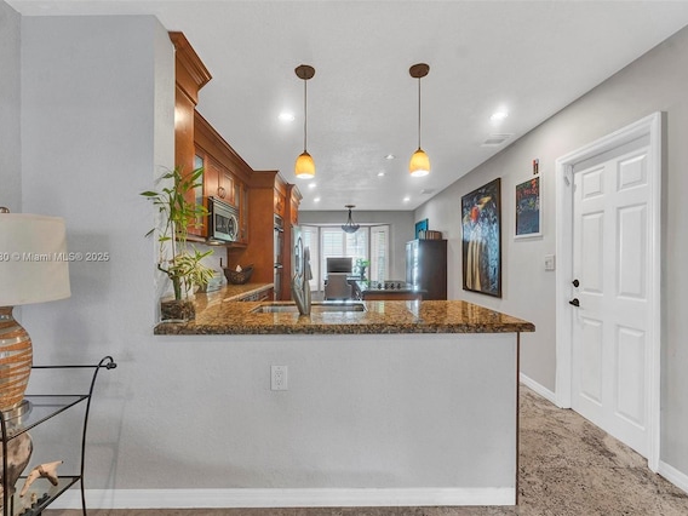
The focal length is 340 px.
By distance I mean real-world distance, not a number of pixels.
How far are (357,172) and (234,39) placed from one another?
115 inches

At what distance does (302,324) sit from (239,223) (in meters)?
2.86

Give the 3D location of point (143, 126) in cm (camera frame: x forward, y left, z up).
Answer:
(167, 100, 65)

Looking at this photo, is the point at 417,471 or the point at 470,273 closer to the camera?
the point at 417,471

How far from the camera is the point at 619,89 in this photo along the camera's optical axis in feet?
7.30

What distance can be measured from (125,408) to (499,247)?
12.3 feet

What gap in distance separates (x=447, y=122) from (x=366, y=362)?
2298mm

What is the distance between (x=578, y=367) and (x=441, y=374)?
1.79m

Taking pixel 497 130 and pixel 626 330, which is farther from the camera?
pixel 497 130

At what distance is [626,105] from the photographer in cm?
217

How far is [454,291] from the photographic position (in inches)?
219

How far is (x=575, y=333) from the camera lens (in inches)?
108

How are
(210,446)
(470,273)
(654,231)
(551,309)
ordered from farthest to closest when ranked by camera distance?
(470,273)
(551,309)
(654,231)
(210,446)

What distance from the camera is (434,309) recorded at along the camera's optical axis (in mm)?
2024

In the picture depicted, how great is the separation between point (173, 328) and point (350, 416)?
97 centimetres

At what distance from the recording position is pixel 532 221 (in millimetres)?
3226

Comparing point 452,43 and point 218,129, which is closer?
point 452,43

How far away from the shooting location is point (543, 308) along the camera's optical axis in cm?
309

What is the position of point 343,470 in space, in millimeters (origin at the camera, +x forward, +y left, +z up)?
(1680, 3, -1065)

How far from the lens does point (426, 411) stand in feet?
5.52

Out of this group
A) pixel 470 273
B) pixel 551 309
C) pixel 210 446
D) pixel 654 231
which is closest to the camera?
pixel 210 446

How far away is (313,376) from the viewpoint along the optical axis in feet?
5.50

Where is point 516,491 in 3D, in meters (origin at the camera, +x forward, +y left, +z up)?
(1.68, -0.86, -1.16)
